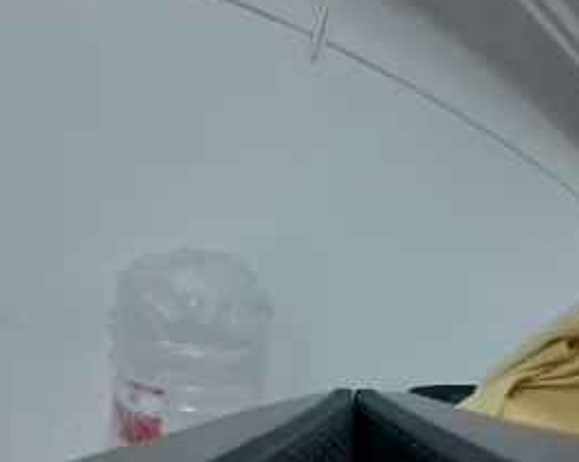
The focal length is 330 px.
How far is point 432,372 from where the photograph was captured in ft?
2.94

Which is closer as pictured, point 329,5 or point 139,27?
point 139,27

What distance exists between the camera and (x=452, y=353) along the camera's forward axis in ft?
3.06

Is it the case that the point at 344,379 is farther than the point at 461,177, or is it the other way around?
the point at 461,177

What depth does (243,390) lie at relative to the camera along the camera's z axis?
46.3 centimetres

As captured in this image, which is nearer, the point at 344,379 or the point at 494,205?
the point at 344,379

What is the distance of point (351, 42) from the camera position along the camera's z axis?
983 mm

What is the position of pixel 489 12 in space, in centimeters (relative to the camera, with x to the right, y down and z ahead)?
(105.7, -123.2, 141.8)

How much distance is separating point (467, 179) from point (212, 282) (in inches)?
39.74

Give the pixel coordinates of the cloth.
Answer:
[571,361]

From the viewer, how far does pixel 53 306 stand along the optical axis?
598 millimetres

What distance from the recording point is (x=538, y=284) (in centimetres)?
118.0

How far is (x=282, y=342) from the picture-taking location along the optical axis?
2.472ft

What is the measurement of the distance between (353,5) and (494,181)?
0.86 meters

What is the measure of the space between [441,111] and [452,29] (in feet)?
1.66

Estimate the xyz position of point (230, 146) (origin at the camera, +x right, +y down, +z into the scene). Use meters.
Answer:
(-0.144, -0.201, 0.788)

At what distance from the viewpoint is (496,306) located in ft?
3.44

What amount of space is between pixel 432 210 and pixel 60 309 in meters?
1.01
